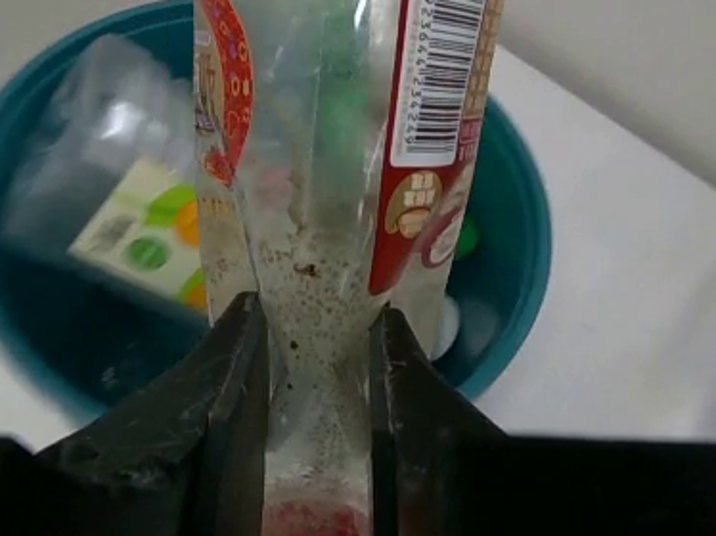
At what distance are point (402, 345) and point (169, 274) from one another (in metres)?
0.201

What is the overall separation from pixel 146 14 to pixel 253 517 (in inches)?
12.07

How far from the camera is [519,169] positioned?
34.6cm

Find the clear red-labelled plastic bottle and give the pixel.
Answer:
[343, 58]

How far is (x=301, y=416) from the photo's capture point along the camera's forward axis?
0.479 ft

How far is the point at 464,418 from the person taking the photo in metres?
0.089

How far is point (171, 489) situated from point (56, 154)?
0.811 ft

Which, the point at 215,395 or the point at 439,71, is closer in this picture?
the point at 215,395

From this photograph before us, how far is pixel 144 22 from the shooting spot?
361 mm

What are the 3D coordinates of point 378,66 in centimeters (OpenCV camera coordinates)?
(0.3, -3.3, 12.3)

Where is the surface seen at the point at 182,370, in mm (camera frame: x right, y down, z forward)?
(-24, 14, 105)

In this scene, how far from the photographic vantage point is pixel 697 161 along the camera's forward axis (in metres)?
0.750

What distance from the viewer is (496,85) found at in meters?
0.776

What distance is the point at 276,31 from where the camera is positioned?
123 mm

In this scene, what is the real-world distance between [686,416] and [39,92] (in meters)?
0.512

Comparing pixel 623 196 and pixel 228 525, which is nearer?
pixel 228 525

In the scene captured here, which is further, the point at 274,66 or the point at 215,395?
the point at 274,66

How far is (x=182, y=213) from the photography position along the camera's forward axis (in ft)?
0.936
